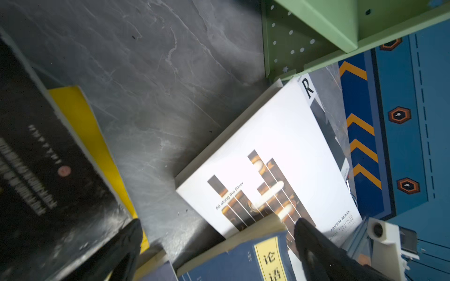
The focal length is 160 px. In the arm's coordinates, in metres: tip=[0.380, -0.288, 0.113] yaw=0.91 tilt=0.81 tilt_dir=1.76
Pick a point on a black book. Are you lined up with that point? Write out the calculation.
Black book: at (36, 170)
Spot straight below the gripper: (166, 195)
Gap right in the image ≈ -0.091 m
Gap up in the image ≈ 0.033 m
Image right, in the arm's axes = (cos(yaw), sin(yaw)) = (cos(0.91), sin(0.91)) = (0.614, 0.790)
Image up, in the arm's axes = (-sin(yaw), cos(yaw)) = (-0.790, 0.614)
Move = gap right × image right + gap up × image up = -0.091 × (0.614, 0.790) + 0.033 × (-0.790, 0.614) = (-0.082, -0.052) m
Goal = tip + move = (0.380, -0.288) + (-0.082, -0.052) = (0.298, -0.340) m
Distance to move = √((-0.082)² + (-0.052)²) = 0.097 m
Lined up (within 0.02 m)? 0.097 ≥ 0.02, so no
